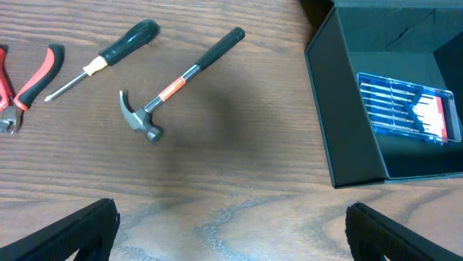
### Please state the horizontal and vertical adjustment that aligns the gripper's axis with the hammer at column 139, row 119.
Left by 9.8 centimetres; down by 2.6 centimetres.

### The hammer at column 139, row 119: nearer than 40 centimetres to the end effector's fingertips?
Yes.

